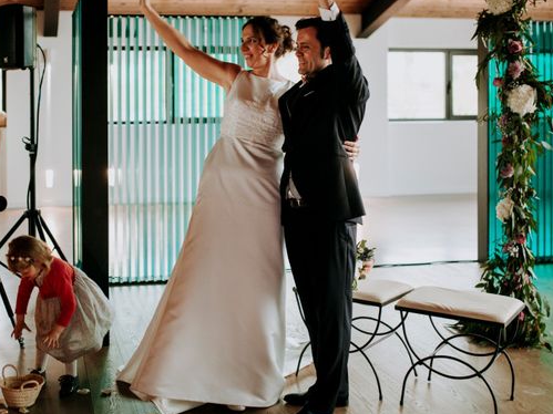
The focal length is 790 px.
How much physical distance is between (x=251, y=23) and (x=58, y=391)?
1783mm

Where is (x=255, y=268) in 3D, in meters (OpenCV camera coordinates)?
(-0.09, 0.25, 3.23)

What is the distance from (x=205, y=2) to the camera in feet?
32.1

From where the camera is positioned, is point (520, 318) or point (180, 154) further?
point (180, 154)

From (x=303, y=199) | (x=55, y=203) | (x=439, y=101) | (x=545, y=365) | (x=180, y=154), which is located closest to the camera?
(x=303, y=199)

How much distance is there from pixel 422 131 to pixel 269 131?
1019 centimetres

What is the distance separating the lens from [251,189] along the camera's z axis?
3226 millimetres

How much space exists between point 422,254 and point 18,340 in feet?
13.5

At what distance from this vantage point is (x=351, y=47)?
2.76 metres

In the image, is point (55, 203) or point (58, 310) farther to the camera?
point (55, 203)

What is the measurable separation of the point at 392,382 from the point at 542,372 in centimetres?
73

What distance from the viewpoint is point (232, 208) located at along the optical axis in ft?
10.6

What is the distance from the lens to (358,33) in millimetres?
10667

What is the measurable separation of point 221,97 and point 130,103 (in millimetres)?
736

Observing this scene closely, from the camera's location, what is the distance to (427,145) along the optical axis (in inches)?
518

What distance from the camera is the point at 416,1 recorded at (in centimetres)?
1152

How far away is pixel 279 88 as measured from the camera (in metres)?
3.29

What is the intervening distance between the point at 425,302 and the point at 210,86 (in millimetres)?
3612

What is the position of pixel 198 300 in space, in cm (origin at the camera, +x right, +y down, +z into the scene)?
(-31, 37, 318)

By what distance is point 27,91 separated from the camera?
10.8 metres

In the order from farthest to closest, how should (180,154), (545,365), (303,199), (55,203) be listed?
1. (55,203)
2. (180,154)
3. (545,365)
4. (303,199)

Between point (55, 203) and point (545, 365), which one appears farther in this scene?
point (55, 203)

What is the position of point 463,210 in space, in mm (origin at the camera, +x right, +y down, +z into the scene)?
(2557, 52, 10926)
